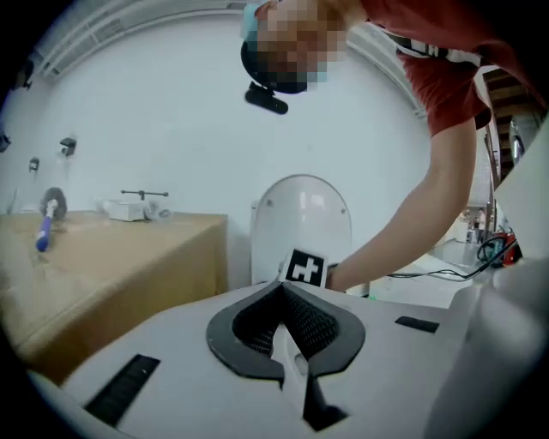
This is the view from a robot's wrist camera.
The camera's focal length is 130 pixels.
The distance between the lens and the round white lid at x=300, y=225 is 40.6 cm.
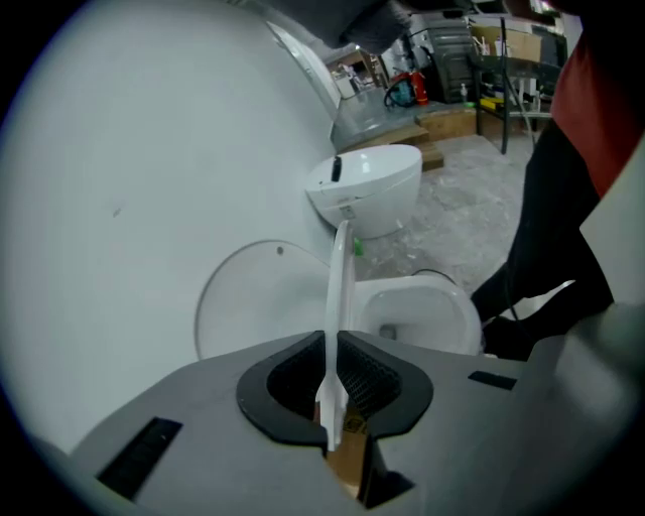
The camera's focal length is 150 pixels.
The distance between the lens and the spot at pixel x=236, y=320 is 19.9 cm.
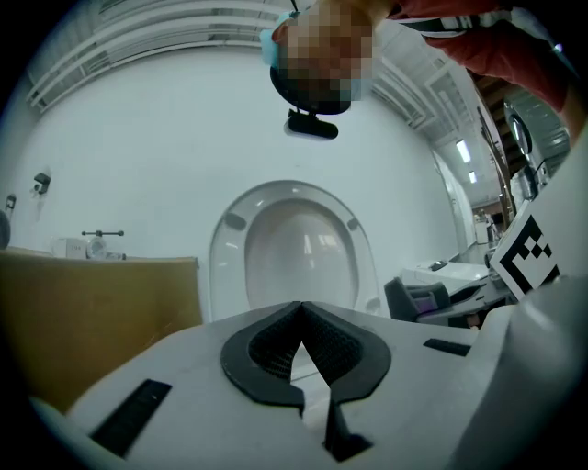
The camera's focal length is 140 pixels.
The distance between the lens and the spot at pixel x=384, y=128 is 106.0 cm.
